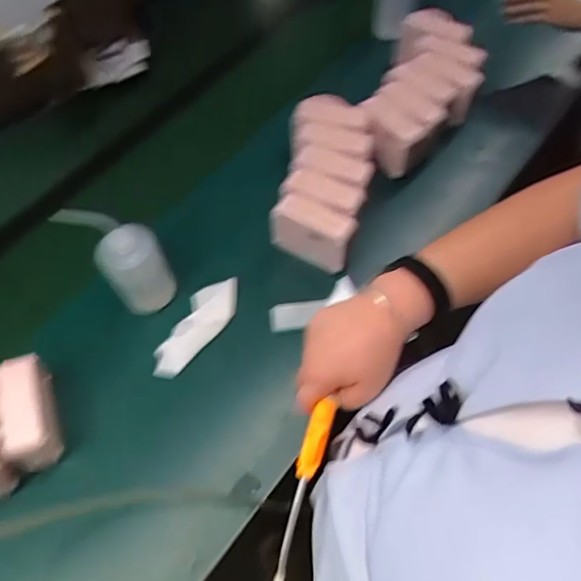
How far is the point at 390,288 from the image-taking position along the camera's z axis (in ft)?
1.469

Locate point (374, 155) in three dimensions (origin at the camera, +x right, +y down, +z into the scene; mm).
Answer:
(139, -224, 829)

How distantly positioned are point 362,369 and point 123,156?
3.310 ft

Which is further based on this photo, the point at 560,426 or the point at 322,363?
the point at 322,363

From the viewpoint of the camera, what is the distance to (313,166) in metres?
0.807

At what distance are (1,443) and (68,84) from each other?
2.502 feet

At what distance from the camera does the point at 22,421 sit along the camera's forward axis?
0.626 m

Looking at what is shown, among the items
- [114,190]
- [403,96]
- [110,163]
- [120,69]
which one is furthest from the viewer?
[114,190]

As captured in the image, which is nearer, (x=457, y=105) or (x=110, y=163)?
(x=457, y=105)

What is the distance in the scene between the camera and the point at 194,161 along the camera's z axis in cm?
139.7

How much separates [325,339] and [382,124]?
50.7 cm

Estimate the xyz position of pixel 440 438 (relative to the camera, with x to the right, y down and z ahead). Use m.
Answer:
(0.089, 0.088, 0.298)

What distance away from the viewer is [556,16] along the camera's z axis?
860 millimetres

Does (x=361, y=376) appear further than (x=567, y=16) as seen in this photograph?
No

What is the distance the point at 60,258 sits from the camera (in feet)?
2.727

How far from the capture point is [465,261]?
0.446 m

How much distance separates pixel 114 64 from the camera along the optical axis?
102.7 centimetres

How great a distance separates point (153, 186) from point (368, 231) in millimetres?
784

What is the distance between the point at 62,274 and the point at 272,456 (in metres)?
0.470

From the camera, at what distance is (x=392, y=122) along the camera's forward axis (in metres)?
0.825

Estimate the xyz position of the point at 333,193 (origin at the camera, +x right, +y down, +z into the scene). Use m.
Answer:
(0.067, -0.150, 0.772)

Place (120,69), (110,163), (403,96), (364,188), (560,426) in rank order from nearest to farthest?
(560,426), (364,188), (403,96), (120,69), (110,163)

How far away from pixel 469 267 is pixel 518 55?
2.903 ft
